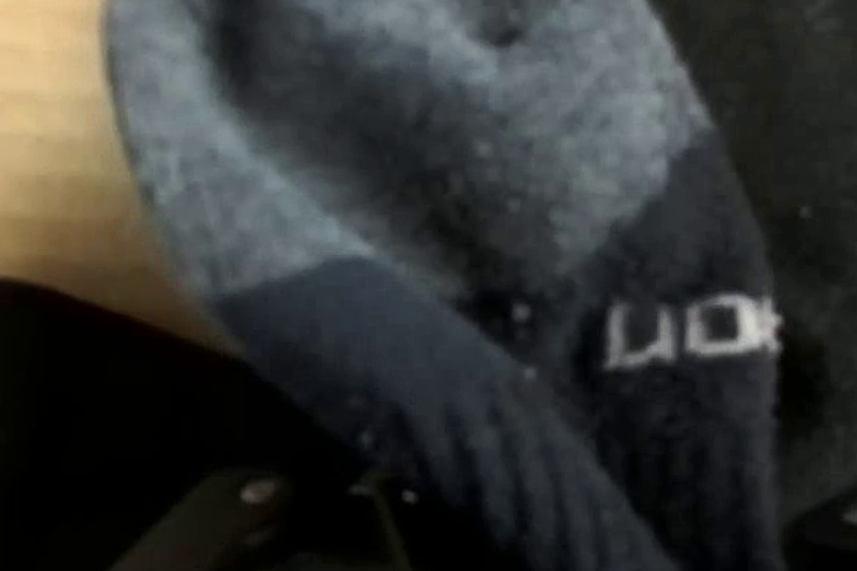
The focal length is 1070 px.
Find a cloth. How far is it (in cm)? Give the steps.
Pixel: (433, 174)
Edge pixels: (281, 387), (727, 168)
Size in the image = sqrt((727 - 281)**2 + (387 - 168)**2) = 497 px
True size ~ 5.4 cm
Distance = focal length * true size / size in the image = 1070 * 5.4 / 497 = 11.6 cm
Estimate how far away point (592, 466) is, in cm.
11.1
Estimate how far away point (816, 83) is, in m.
0.13
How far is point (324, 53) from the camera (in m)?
0.12
